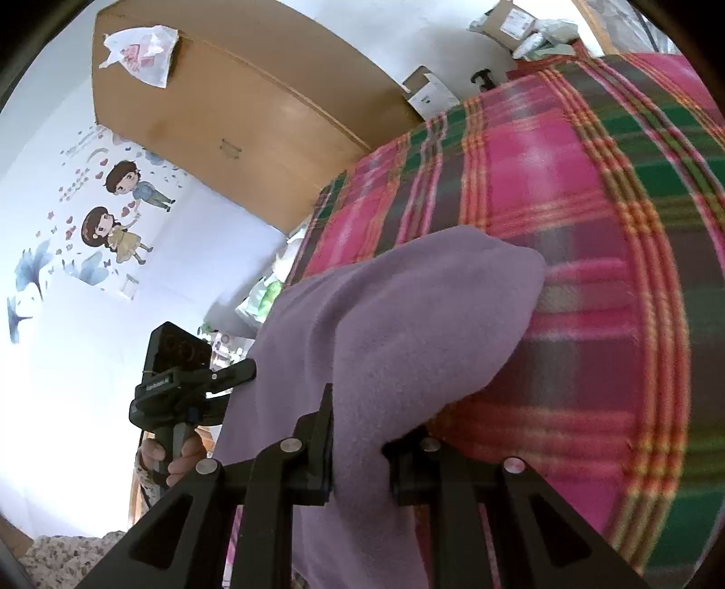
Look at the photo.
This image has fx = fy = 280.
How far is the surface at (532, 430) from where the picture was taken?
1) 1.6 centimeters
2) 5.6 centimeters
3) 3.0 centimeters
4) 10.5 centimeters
4
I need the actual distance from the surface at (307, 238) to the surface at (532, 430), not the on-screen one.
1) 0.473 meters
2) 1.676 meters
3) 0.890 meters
1
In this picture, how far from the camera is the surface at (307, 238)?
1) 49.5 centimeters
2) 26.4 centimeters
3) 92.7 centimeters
1
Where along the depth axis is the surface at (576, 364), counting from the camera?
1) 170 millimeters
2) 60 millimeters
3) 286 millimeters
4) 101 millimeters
4
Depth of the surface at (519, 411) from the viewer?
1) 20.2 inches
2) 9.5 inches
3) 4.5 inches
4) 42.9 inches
3
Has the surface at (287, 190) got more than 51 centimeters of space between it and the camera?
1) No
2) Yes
2
